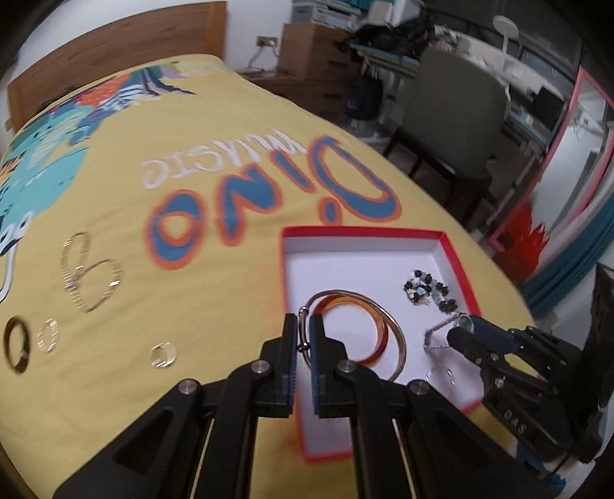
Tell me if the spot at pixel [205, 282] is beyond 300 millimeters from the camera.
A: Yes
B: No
B
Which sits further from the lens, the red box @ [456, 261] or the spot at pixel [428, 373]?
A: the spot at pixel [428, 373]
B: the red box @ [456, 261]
B
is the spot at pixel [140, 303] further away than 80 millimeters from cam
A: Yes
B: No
A
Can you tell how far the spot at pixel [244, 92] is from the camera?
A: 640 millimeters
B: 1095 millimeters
A
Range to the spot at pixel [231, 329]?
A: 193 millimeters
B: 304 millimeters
A
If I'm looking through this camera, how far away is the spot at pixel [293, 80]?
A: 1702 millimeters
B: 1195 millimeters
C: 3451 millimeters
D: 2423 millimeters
B
